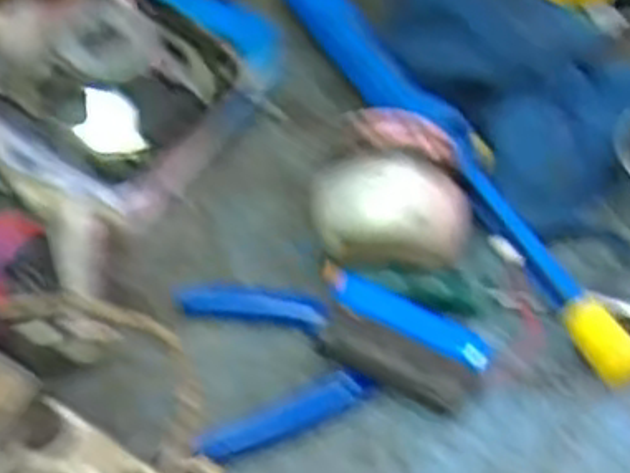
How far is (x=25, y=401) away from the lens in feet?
1.296

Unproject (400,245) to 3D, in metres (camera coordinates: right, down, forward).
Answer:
(0.036, 0.004, 0.448)

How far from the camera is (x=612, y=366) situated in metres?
0.427

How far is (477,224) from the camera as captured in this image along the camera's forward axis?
0.480m

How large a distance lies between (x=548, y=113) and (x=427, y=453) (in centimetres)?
18.9

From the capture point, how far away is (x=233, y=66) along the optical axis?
521mm

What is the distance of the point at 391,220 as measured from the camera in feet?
1.460

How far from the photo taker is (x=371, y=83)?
1.760 ft

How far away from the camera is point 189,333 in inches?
18.47

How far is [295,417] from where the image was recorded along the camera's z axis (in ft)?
1.449

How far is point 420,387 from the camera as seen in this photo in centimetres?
42.6

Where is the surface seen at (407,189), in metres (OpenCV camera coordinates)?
(0.038, -0.019, 0.441)

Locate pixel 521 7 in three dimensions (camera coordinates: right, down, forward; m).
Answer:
(0.104, -0.114, 0.536)
